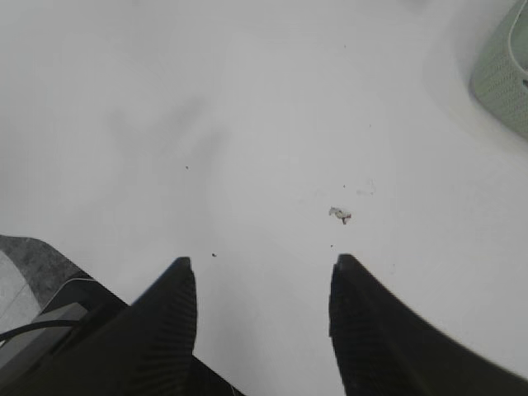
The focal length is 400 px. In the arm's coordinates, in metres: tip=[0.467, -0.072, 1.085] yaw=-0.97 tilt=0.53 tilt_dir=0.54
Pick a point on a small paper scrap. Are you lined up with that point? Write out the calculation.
Small paper scrap: pixel (341, 214)
Spot straight below the gripper: (246, 235)
Gap right in the image ≈ 0.104 m
Gap up in the image ≈ 0.022 m
Image right, in the arm's axes = (cos(yaw), sin(yaw)) = (cos(-0.97), sin(-0.97)) = (0.565, -0.825)
Image up, in the arm's axes = (-sin(yaw), cos(yaw)) = (0.825, 0.565)
Move = gap right × image right + gap up × image up = 0.104 × (0.565, -0.825) + 0.022 × (0.825, 0.565) = (0.077, -0.073) m
Goal = tip + move = (0.467, -0.072) + (0.077, -0.073) = (0.544, -0.145) m
Length of the move = √(0.077² + (-0.073)²) = 0.106 m
Lined up (within 0.02 m)? 0.106 ≥ 0.02, so no
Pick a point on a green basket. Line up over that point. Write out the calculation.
Green basket: pixel (499, 80)
Spot straight below the gripper: (246, 235)
Gap right in the image ≈ 0.254 m
Gap up in the image ≈ 0.155 m
Image right, in the arm's axes = (cos(yaw), sin(yaw)) = (cos(-0.97), sin(-0.97)) = (0.565, -0.825)
Image up, in the arm's axes = (-sin(yaw), cos(yaw)) = (0.825, 0.565)
Move = gap right × image right + gap up × image up = 0.254 × (0.565, -0.825) + 0.155 × (0.825, 0.565) = (0.271, -0.122) m
Goal = tip + move = (0.467, -0.072) + (0.271, -0.122) = (0.738, -0.194) m
Length of the move = √(0.271² + (-0.122)²) = 0.297 m
Already lined up (within 0.02 m)? 0.297 ≥ 0.02, so no
